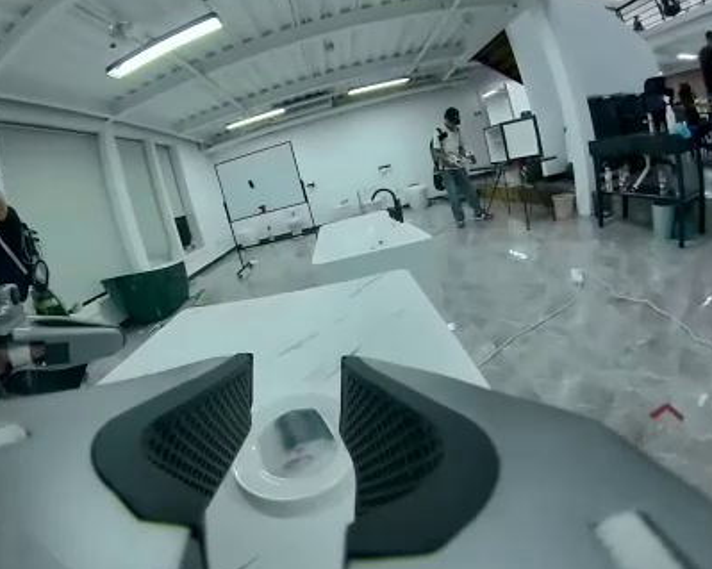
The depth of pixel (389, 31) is 2.87m.
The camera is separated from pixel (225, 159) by 4.32m.
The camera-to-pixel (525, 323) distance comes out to 1.61m.
